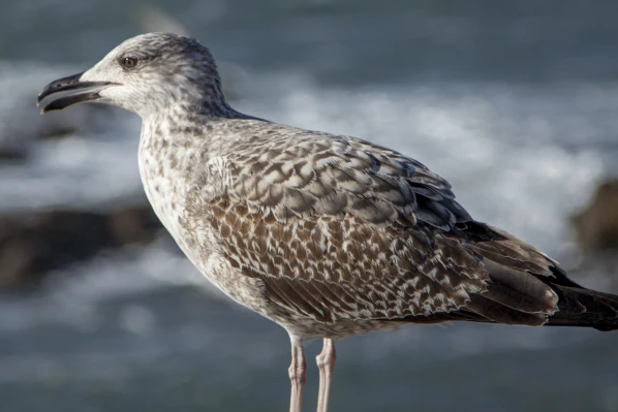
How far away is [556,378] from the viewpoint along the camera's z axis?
37.0 feet

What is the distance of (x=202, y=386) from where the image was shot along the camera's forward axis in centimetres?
1144

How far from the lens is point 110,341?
12.7 metres

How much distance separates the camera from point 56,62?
30763mm

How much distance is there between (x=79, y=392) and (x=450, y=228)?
22.6 ft

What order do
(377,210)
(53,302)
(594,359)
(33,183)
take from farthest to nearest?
(33,183)
(53,302)
(594,359)
(377,210)

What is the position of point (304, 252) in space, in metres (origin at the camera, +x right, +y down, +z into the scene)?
(-0.02, 0.21, 5.34)

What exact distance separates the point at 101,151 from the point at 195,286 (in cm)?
711

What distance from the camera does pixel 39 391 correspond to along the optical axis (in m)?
11.4

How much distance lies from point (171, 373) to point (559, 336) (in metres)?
4.09

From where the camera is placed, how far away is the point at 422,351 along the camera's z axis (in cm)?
1196

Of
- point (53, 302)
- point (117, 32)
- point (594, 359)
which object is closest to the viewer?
point (594, 359)

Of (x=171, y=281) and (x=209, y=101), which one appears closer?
(x=209, y=101)

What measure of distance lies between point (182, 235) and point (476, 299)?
1.43 metres

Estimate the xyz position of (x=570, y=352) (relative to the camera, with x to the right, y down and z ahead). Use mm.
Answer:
(2677, 1499, 11836)

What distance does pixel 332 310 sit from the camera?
211 inches

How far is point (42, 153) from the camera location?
20753 mm

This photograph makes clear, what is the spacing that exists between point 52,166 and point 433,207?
15.3m

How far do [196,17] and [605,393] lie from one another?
83.6 feet

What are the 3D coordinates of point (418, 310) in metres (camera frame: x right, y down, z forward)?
(0.50, 0.48, 5.37)

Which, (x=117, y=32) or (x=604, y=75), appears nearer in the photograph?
(x=604, y=75)

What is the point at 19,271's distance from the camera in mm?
14685

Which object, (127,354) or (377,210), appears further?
(127,354)
